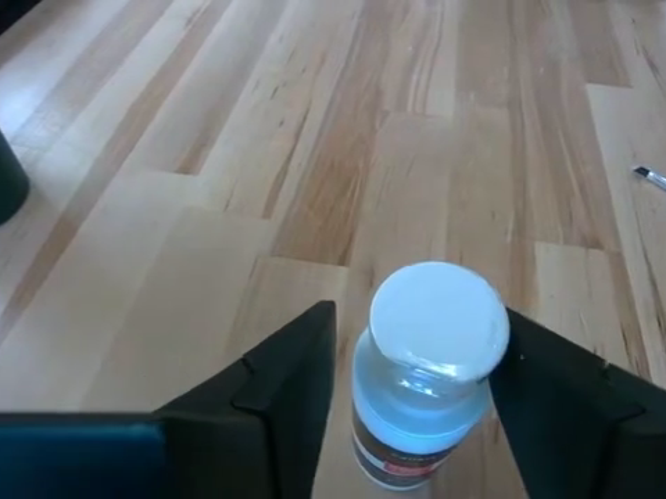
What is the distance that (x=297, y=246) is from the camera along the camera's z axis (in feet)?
0.72

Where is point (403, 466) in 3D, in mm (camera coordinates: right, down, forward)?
(19, 58, 119)

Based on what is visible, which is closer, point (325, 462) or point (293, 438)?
point (293, 438)

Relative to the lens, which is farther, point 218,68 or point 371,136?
point 218,68

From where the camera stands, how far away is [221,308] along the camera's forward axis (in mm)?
201

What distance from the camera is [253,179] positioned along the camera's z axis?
0.25 metres

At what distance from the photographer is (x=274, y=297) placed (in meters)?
0.20

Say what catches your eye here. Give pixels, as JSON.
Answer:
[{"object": "small clear paint bottle", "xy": [419, 415]}]

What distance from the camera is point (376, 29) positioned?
0.34m

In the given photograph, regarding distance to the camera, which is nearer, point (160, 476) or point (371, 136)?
point (160, 476)

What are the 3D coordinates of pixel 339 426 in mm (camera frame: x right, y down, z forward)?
(3, 67, 170)

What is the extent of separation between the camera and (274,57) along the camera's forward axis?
0.31m

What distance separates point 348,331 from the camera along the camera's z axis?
0.631 feet

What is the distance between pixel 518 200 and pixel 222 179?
0.16m

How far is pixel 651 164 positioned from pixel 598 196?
4.7 centimetres

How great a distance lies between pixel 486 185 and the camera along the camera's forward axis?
0.24 metres

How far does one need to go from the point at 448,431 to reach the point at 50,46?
0.37 meters

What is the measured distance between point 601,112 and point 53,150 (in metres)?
0.33
